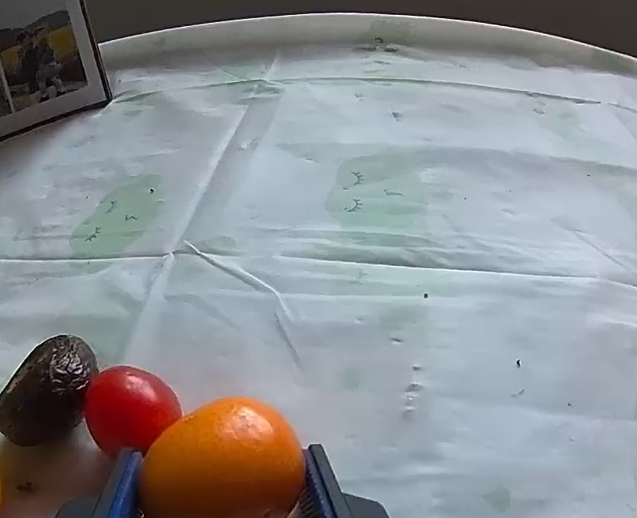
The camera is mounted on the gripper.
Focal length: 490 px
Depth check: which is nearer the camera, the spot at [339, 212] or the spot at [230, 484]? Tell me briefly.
Closer: the spot at [230, 484]
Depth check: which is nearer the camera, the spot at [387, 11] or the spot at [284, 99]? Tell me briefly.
Closer: the spot at [284, 99]
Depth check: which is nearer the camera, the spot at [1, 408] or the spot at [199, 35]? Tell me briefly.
Closer: the spot at [1, 408]
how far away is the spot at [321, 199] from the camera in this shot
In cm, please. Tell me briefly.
Looks like 21.8 centimeters.
